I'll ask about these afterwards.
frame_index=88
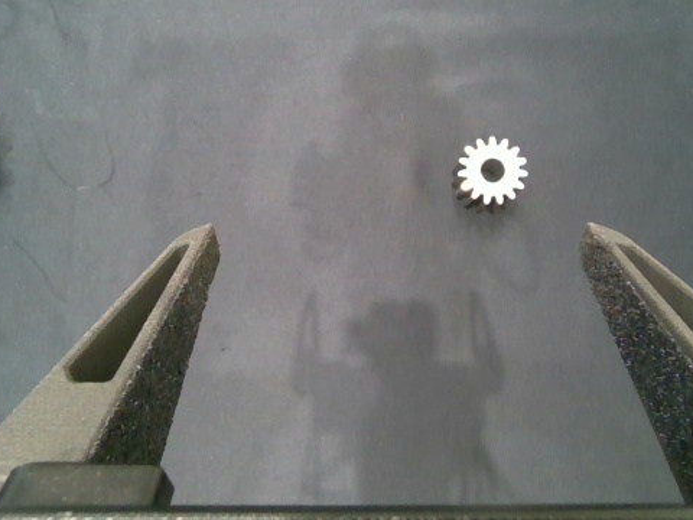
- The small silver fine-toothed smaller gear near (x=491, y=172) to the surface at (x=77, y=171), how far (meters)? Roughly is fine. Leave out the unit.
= 0.28
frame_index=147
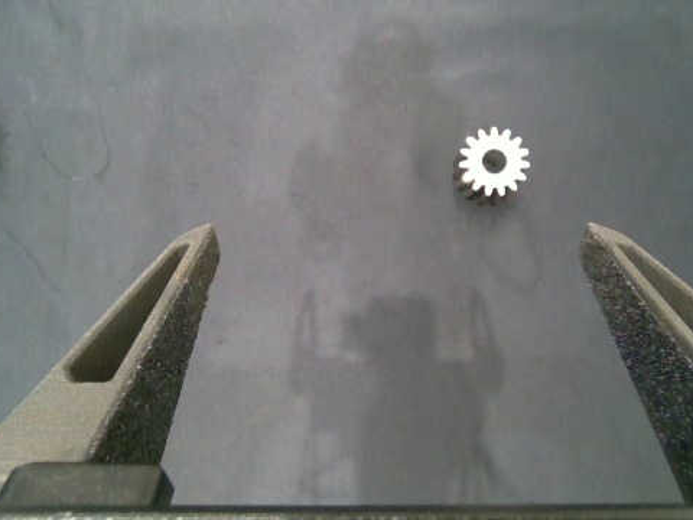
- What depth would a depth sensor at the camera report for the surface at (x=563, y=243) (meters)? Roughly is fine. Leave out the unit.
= 0.30
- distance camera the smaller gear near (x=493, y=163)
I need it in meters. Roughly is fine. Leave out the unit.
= 0.29
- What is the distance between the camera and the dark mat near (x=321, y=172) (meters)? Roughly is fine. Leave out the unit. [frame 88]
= 0.31
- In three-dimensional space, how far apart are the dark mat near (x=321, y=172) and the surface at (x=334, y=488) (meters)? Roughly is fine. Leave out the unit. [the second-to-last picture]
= 0.20
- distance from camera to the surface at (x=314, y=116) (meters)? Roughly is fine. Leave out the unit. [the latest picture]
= 0.31
